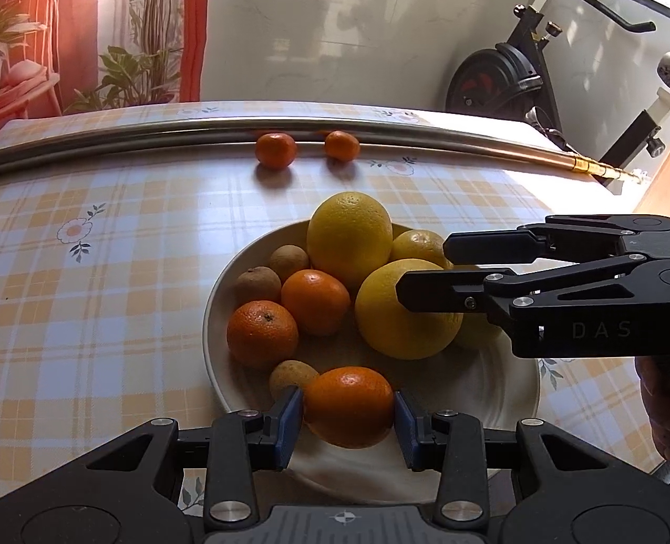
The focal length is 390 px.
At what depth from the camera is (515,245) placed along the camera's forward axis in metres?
0.199

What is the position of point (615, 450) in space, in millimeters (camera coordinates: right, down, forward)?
(194, 120, 199)

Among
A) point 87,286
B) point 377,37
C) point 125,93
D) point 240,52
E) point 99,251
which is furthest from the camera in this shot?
point 377,37

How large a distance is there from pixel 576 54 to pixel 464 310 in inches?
60.31

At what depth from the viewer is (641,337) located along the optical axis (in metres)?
0.094

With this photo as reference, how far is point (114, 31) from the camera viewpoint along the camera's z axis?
2.351 ft

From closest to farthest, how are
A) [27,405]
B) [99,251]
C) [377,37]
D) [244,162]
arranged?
1. [27,405]
2. [99,251]
3. [244,162]
4. [377,37]

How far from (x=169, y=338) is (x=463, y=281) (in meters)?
0.163

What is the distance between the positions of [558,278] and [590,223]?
0.095m

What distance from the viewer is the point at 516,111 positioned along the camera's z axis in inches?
44.05

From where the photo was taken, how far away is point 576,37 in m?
1.082

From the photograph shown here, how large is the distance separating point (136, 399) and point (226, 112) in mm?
375

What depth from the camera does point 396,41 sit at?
4.438ft

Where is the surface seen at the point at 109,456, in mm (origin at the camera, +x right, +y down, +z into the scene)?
(-51, 40, 70)

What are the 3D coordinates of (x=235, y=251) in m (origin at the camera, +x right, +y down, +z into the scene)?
(-0.070, -0.015, 0.272)

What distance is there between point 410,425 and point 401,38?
1.592 metres

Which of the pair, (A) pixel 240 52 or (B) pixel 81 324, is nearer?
(B) pixel 81 324

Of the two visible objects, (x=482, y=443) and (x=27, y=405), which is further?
(x=27, y=405)

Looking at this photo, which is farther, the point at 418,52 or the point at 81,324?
the point at 418,52

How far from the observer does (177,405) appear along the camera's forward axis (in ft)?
0.603

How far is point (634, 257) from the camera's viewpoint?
126 mm

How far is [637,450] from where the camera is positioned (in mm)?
200

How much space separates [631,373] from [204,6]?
1.258 m
